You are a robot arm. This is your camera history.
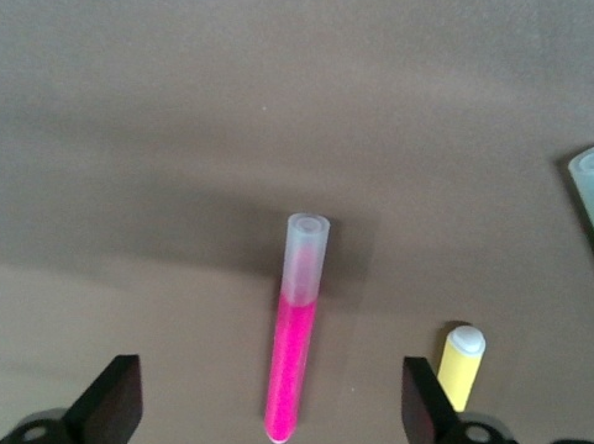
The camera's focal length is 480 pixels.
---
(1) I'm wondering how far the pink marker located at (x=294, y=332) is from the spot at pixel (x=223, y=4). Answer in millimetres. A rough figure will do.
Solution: ~129 mm
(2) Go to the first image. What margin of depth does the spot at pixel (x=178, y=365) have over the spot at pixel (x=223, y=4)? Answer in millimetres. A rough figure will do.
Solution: ~92 mm
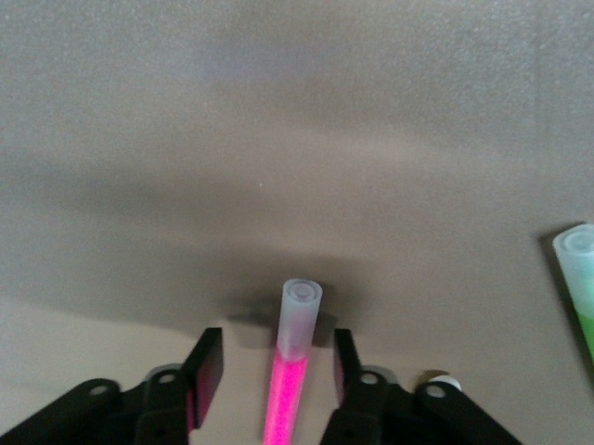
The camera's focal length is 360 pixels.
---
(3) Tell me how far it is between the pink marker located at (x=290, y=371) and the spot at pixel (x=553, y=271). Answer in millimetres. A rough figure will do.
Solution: ~115 mm
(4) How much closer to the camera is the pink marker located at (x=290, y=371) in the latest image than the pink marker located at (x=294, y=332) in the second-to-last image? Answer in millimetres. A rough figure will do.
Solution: 41 mm
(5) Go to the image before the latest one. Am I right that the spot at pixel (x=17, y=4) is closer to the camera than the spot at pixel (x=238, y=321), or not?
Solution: yes
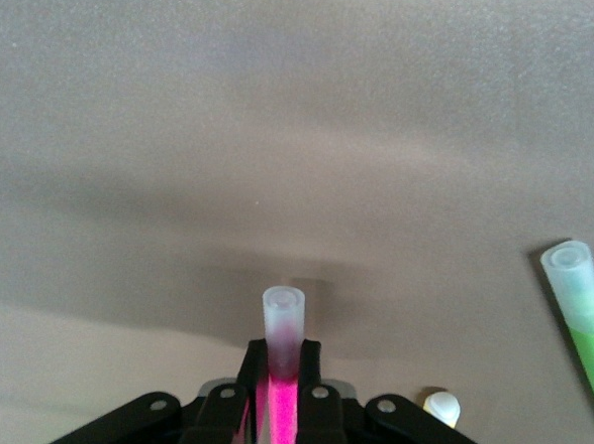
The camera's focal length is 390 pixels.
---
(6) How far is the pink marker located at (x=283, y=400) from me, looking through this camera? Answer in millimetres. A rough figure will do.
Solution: ~160 mm
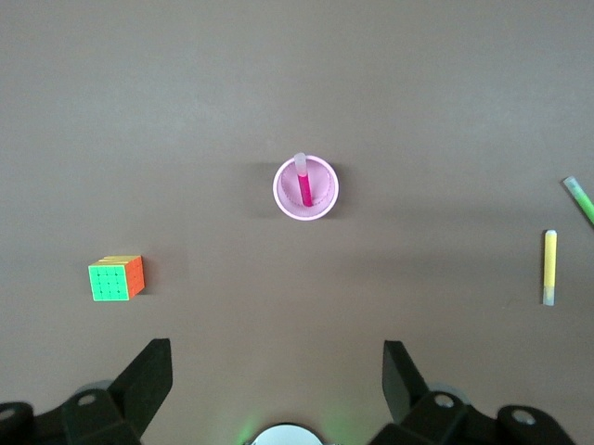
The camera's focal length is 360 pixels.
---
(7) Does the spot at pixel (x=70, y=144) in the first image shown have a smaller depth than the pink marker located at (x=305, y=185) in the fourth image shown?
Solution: yes
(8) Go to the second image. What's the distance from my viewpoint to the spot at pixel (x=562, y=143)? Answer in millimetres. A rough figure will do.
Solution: ~110 mm
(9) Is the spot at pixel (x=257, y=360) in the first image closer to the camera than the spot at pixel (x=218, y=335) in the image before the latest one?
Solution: no
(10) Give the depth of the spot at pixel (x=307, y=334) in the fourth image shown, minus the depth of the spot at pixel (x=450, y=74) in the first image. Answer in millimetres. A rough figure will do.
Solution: 492 mm
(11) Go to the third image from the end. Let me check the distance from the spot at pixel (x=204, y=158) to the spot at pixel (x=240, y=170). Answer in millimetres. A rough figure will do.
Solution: ~12 mm
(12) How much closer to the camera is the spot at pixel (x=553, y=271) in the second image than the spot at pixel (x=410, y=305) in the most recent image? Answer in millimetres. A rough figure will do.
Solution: 492 mm
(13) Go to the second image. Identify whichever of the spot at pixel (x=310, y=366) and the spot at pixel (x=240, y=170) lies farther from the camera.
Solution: the spot at pixel (x=310, y=366)
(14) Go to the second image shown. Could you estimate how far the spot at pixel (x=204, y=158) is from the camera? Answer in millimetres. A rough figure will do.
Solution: ~122 mm
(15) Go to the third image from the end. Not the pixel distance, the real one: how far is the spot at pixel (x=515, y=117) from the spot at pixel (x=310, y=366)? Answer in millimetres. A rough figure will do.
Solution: ~136 mm
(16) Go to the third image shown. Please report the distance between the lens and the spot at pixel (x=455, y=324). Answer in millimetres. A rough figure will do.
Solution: ~160 mm
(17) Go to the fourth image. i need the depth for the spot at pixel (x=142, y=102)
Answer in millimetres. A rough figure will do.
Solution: ~567 mm
